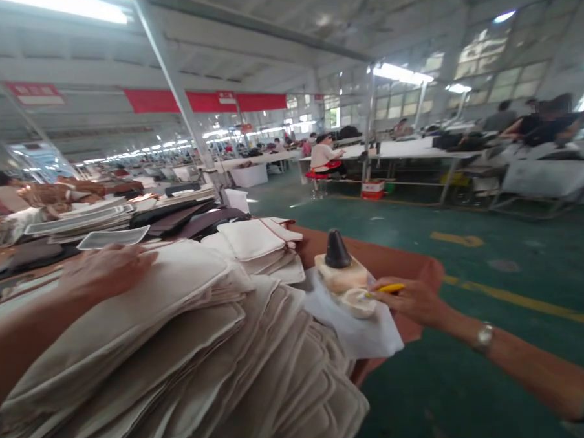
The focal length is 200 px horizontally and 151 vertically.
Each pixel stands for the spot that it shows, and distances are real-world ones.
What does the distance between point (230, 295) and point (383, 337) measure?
337 mm

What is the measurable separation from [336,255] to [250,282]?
0.737 ft

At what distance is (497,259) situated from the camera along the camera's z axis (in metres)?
1.703

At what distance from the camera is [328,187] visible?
13.548 ft

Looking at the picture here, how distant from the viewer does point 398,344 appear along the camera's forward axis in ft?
1.248

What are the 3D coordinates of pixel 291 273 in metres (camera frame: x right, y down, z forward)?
(-0.003, 0.218, 0.604)

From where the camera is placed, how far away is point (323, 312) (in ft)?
1.610

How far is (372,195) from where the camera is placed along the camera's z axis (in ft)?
11.189

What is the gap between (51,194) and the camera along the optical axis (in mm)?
1343

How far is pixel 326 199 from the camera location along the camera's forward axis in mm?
3942

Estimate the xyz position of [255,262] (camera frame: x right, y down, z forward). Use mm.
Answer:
(-114, 180, 619)

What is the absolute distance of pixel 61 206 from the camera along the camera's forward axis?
1.353m

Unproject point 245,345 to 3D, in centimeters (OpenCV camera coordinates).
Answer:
(-6.9, 25.3, 28.8)

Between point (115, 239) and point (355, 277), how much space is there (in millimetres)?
1265

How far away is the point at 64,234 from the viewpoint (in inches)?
43.30

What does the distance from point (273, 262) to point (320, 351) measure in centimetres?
32.9
